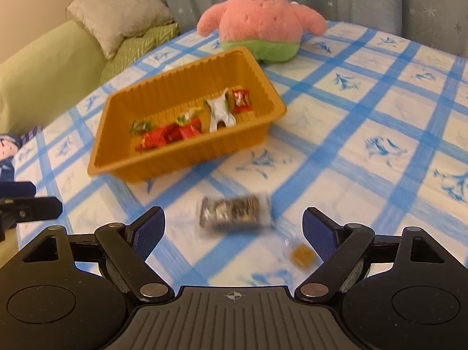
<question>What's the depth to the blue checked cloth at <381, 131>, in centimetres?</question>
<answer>34.5cm</answer>
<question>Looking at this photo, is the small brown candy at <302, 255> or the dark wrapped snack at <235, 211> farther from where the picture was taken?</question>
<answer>The dark wrapped snack</answer>
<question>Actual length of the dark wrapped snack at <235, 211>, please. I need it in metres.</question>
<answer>0.082m</answer>
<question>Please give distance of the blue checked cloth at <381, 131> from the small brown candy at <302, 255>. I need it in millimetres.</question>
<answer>214mm</answer>
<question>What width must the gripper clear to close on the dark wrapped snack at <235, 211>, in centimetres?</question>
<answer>3.9cm</answer>
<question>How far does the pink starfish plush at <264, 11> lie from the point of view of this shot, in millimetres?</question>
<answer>444mm</answer>
